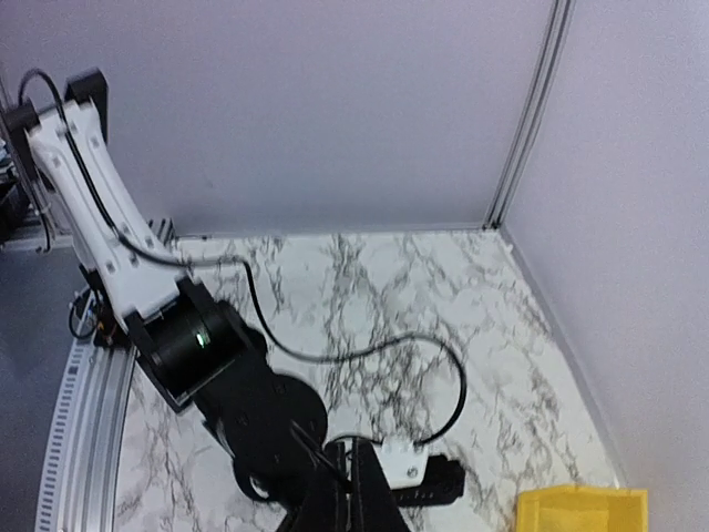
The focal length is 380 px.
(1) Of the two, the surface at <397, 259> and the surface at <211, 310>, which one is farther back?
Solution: surface at <397, 259>
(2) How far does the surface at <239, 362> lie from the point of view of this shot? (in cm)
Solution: 19.6
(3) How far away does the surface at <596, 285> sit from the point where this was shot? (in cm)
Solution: 53.7
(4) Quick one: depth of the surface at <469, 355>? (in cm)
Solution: 57.4
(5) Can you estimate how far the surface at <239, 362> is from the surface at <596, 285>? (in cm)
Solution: 58.1
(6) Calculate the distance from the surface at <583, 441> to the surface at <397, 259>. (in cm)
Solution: 46.2
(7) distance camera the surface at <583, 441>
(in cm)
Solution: 46.5
